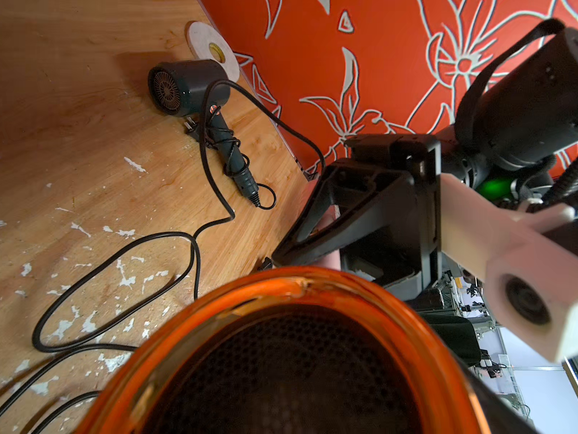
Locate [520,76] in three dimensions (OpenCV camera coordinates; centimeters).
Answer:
(15.9, -9.1, 15.3)

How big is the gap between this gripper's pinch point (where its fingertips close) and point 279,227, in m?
0.472

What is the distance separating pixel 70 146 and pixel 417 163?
0.365 metres

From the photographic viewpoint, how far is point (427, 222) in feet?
0.482

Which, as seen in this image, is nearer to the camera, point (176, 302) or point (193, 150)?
point (176, 302)

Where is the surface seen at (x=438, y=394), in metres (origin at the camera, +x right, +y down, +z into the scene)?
(0.034, 0.038, 0.054)

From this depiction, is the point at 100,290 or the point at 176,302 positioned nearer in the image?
the point at 100,290

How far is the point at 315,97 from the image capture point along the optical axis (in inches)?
26.24

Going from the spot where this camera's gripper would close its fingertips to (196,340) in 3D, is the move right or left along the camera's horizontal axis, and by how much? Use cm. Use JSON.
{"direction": "left", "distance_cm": 3.2}

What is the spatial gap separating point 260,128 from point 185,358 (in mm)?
592

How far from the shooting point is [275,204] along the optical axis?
0.572 meters

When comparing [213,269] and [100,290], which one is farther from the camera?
[213,269]

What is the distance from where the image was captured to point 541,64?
14.2cm

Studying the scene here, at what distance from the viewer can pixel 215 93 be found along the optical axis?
0.417m

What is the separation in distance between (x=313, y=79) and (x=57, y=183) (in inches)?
22.56

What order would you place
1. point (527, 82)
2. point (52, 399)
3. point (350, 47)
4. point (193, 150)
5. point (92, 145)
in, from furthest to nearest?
point (350, 47)
point (193, 150)
point (92, 145)
point (52, 399)
point (527, 82)

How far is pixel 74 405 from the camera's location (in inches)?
9.83

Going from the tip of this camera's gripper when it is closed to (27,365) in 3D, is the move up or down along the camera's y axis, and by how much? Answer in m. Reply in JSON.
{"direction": "down", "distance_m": 0.073}

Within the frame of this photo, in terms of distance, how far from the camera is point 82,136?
1.013 ft

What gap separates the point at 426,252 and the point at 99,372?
0.331 meters

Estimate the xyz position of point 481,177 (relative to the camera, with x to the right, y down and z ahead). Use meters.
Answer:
(0.154, -0.029, 0.181)

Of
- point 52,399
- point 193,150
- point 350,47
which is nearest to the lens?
point 52,399

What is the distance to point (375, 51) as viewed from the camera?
0.559m

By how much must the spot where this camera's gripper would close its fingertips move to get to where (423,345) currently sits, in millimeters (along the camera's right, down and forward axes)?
(27, -17, -36)

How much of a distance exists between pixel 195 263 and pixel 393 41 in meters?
0.607

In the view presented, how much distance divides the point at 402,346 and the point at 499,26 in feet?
2.277

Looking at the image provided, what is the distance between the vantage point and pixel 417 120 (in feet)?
2.006
